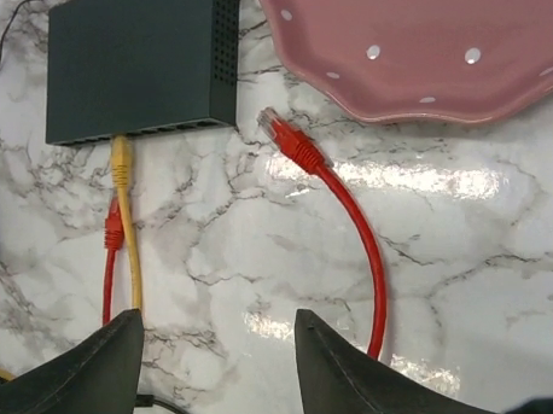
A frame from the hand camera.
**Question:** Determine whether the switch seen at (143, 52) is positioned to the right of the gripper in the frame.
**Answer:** No

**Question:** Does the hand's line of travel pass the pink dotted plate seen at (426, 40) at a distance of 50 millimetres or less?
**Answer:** No

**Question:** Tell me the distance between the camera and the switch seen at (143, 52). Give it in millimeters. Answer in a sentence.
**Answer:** In camera coordinates, the switch seen at (143, 52) has a depth of 289 millimetres.

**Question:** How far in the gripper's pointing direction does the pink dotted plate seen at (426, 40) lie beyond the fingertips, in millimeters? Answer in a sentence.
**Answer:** Along the gripper's pointing direction, the pink dotted plate seen at (426, 40) lies ahead of the fingertips by 126 millimetres.

